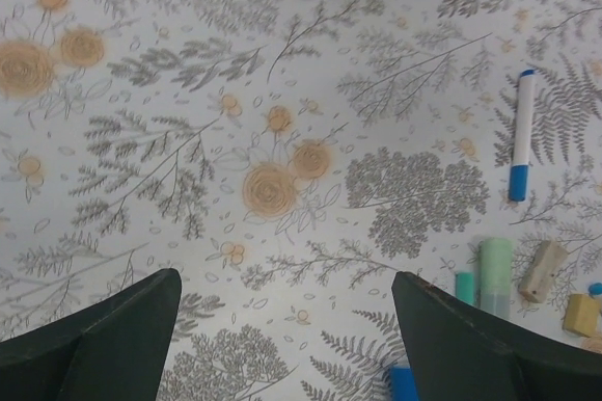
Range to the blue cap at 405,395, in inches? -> approximately 11.2 inches
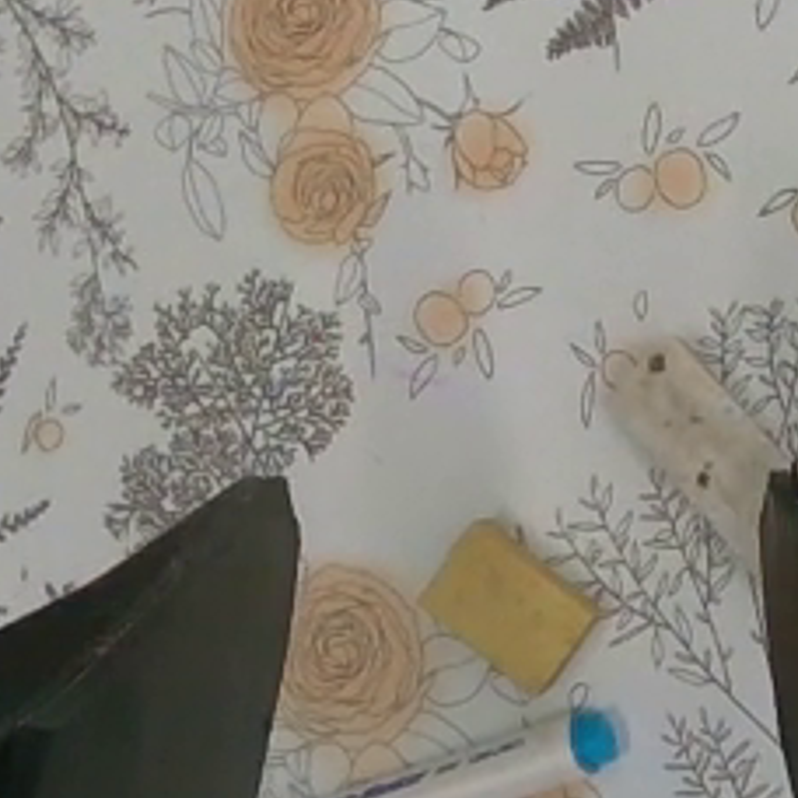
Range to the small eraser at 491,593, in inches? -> approximately 11.2 inches
